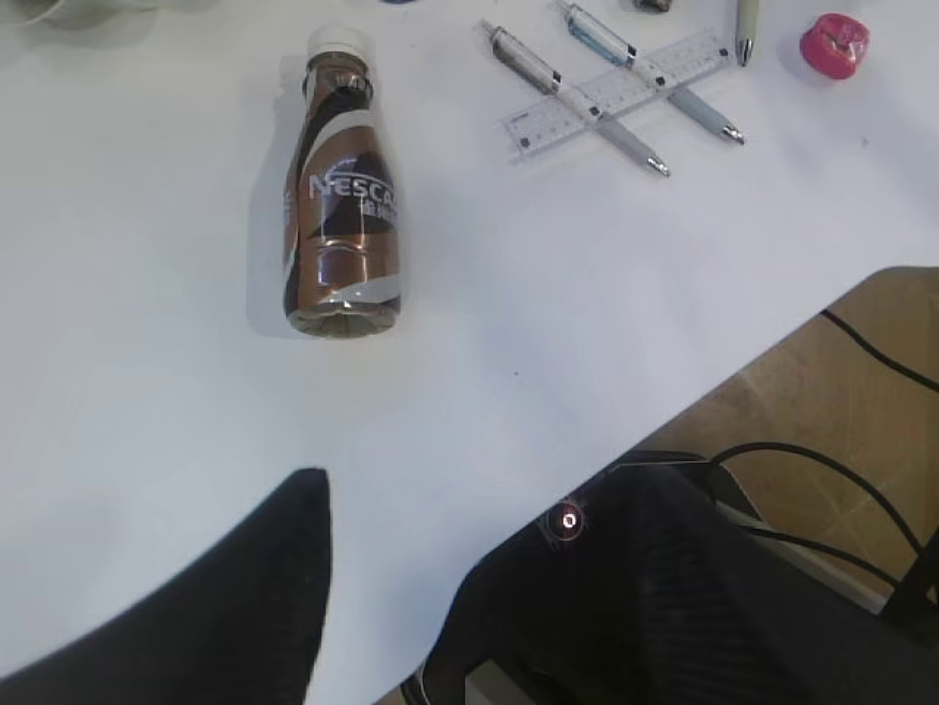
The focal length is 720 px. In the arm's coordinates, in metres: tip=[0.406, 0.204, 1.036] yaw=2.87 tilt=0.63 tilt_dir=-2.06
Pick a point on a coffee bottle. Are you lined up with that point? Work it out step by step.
Coffee bottle: at (341, 206)
Spot straight below the gripper: (394, 510)
Error right in the picture ≈ -0.034 m
Error up in the picture ≈ 0.142 m
Picture right, in the arm's axes = (cos(yaw), sin(yaw)) = (cos(2.87), sin(2.87)) = (-0.963, 0.268)
Picture up, in the arm's axes = (-sin(yaw), cos(yaw)) = (-0.268, -0.963)
Move = error right * picture right + error up * picture up = -0.034 * (-0.963, 0.268) + 0.142 * (-0.268, -0.963) = (-0.005, -0.146) m
Goal = tip + move = (0.406, 0.204) + (-0.005, -0.146) = (0.401, 0.058) m
Distance to move = sqrt((-0.005)^2 + (-0.146)^2) = 0.146 m
Lined up (within 0.02 m)? 0.146 >= 0.02, so no
